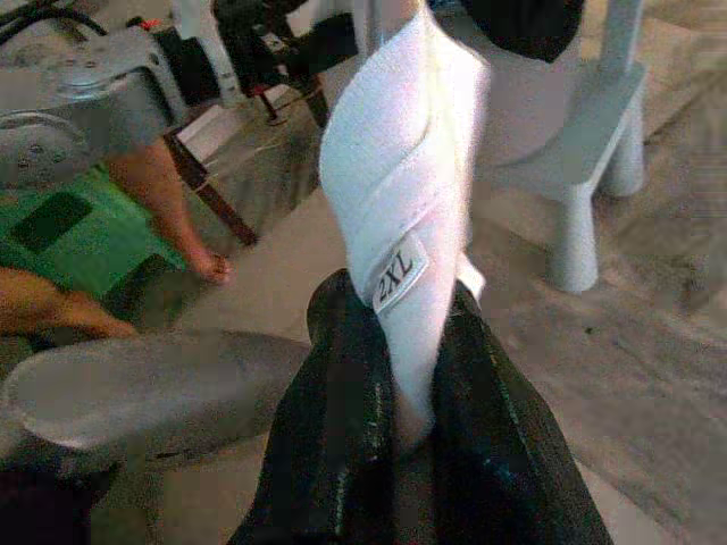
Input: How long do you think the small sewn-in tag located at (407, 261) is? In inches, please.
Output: 0.4
